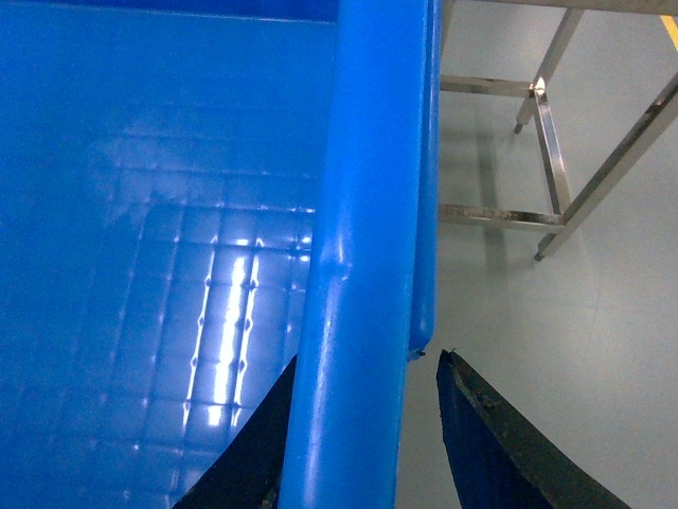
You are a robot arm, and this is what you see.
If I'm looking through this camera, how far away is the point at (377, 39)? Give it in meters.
The point at (377, 39) sits about 0.078 m away.
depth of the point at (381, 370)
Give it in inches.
2.8 in, roughly.
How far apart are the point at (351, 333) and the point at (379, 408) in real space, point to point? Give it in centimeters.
1.3 cm
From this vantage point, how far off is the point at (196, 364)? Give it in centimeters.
Depth: 21.6 cm.
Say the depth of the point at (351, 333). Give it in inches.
The point at (351, 333) sits about 2.7 in away.
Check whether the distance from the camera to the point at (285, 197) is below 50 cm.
Yes.
